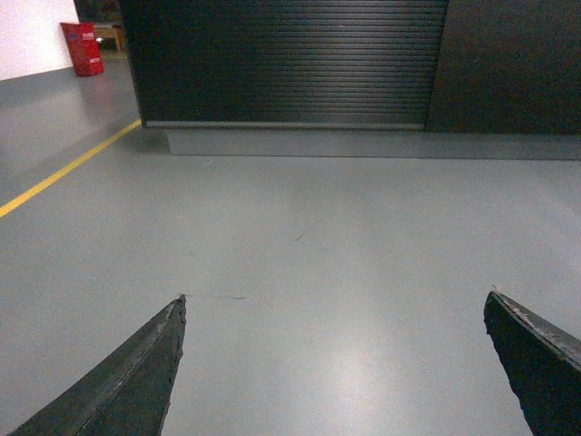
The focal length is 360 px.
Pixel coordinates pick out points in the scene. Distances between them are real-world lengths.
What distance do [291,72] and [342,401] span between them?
136.6 cm

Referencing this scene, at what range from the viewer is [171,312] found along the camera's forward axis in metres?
0.091

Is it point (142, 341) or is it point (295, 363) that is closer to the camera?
point (142, 341)

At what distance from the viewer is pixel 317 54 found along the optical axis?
159.2cm

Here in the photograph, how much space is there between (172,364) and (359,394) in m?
0.722

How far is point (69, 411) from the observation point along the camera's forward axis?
0.064 meters

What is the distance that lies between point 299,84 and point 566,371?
169.2 centimetres

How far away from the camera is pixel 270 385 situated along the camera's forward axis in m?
0.737

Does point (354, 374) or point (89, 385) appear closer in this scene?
point (89, 385)

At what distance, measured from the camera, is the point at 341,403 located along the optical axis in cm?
71.2

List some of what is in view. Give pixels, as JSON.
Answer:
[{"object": "checkout", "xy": [282, 64]}]

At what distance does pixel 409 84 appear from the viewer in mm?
1612

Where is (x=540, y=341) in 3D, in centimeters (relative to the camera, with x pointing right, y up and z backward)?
(5.1, -2.5, -7.7)

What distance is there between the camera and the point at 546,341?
76mm

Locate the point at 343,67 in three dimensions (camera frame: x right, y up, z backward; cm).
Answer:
(20.1, 70.0, -161.1)

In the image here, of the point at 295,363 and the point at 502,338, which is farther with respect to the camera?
the point at 295,363

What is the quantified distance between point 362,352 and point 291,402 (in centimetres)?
19.8

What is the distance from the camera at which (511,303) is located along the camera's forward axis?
0.089 m
